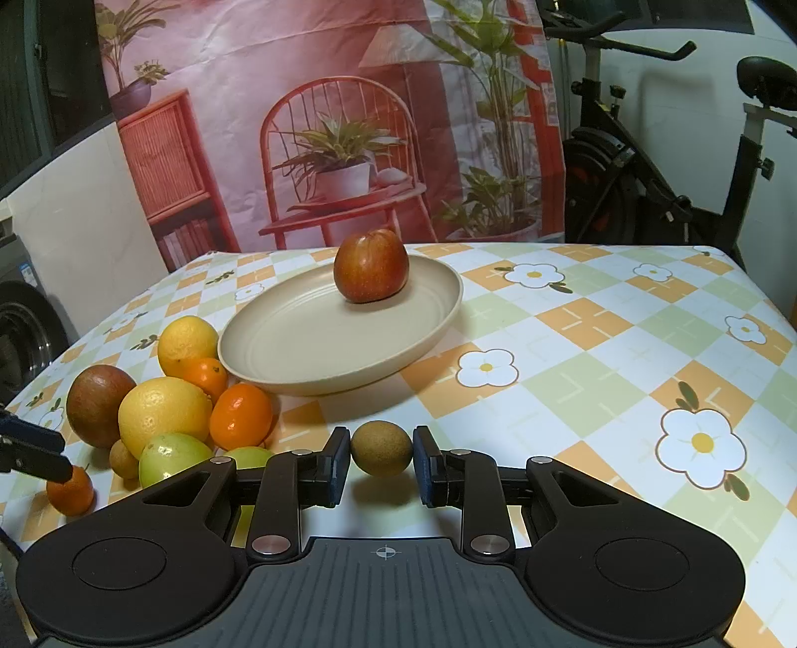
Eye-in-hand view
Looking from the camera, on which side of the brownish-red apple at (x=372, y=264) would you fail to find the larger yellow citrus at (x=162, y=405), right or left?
right
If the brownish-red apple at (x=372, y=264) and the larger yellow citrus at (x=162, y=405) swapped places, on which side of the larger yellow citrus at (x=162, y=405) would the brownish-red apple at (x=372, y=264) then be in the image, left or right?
left
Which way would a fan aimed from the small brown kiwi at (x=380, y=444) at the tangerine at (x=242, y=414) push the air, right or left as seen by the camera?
left
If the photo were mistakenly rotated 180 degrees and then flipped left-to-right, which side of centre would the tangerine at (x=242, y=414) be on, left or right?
left
